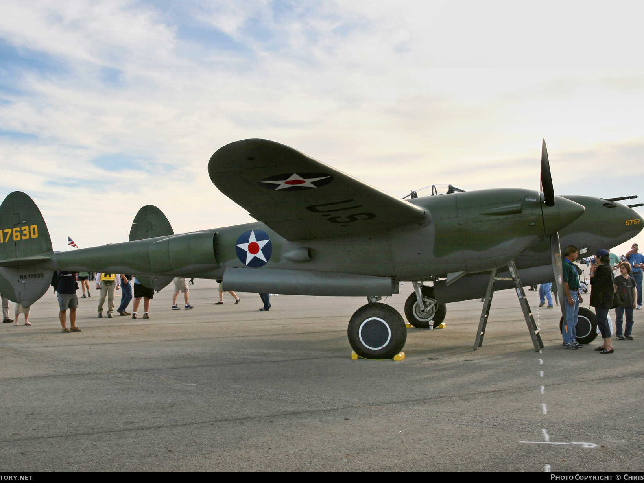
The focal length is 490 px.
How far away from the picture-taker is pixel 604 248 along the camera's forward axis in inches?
328

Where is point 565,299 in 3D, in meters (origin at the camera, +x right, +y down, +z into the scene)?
(3.83, 0.91, 7.64)

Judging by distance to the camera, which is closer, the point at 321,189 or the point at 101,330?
the point at 321,189

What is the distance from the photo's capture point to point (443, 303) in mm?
9788

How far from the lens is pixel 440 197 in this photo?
734cm

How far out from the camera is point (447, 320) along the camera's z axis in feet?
40.1

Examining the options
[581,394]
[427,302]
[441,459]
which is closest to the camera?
[441,459]

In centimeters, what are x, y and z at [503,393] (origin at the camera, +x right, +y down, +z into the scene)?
(186, 157, 499)

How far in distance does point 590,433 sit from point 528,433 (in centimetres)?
46

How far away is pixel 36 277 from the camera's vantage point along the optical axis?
10304 millimetres

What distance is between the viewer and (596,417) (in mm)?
4125

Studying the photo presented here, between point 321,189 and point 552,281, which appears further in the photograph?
point 552,281

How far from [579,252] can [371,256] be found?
3.84 meters

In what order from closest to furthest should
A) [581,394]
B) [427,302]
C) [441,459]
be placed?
[441,459] < [581,394] < [427,302]

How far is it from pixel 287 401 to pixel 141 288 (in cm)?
1076

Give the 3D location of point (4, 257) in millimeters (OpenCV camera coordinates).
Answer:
(-6830, 343, 10578)

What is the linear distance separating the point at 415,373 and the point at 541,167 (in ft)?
11.0

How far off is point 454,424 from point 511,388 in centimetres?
147

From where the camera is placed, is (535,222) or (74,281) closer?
(535,222)

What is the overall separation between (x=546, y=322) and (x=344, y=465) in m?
9.54

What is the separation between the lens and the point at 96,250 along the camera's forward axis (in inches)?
379

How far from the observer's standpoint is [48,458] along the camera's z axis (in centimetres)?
343

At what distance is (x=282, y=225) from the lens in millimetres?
7249
